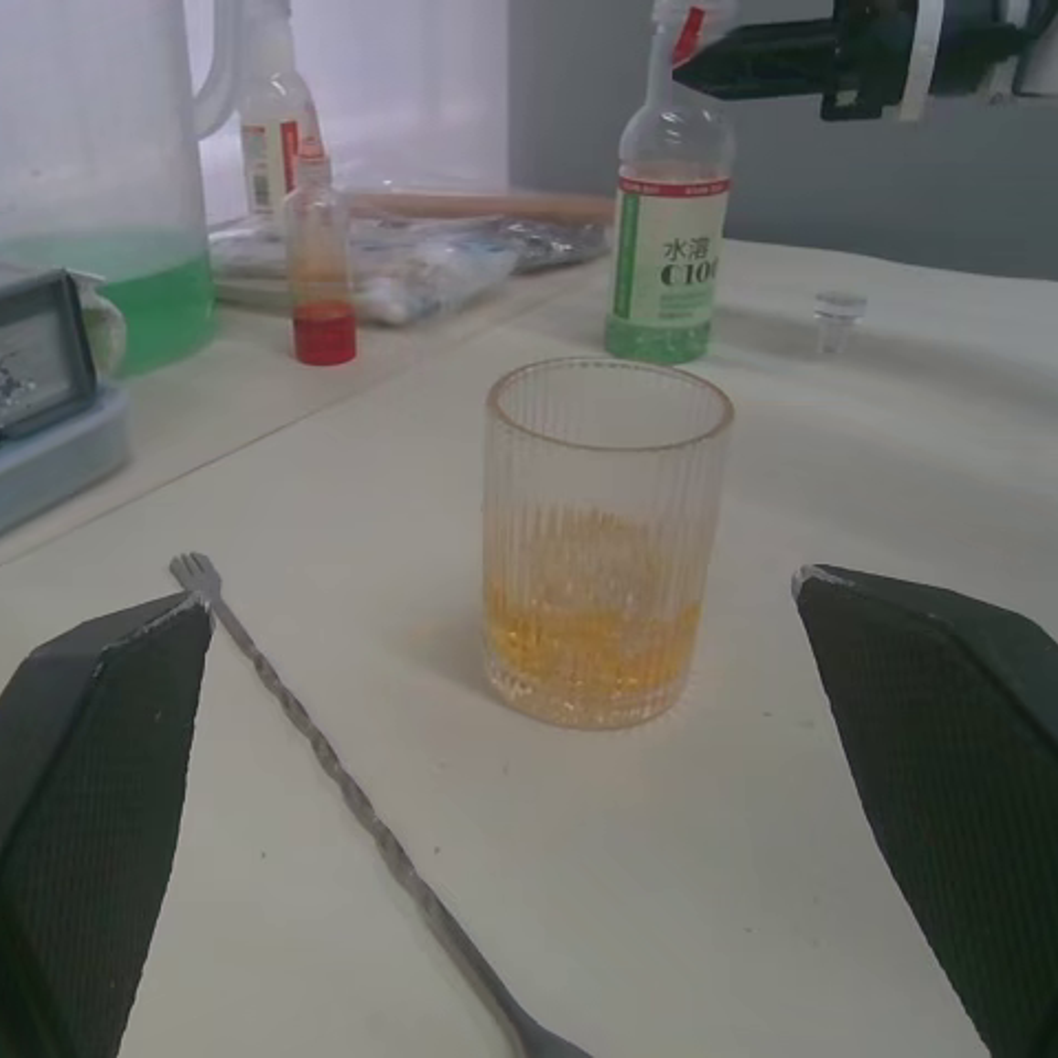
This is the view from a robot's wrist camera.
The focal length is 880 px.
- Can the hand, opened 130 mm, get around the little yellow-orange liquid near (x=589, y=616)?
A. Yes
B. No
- A
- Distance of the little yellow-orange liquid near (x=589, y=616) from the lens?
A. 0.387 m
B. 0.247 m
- B
